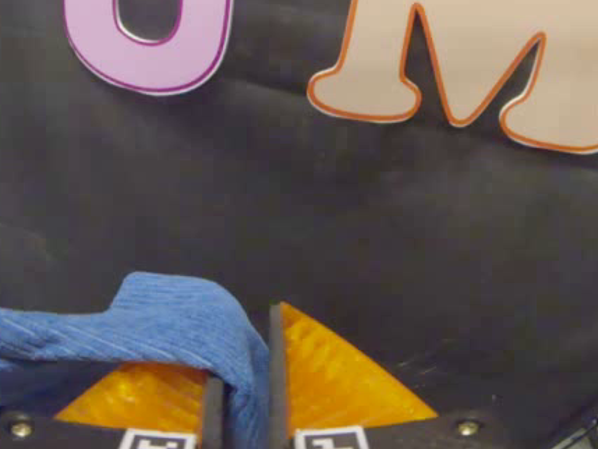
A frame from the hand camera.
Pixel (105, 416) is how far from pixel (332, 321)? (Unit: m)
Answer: 0.463 m
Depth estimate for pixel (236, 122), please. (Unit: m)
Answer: 0.443 m
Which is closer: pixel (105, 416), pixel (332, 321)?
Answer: Pixel (105, 416)
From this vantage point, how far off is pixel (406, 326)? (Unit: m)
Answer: 0.522 m
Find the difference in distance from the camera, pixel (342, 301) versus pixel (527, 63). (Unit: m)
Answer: 0.158 m
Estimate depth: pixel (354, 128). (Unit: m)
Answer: 0.424 m
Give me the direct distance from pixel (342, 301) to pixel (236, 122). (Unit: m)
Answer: 0.264 m
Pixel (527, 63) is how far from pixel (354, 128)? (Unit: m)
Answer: 0.189 m
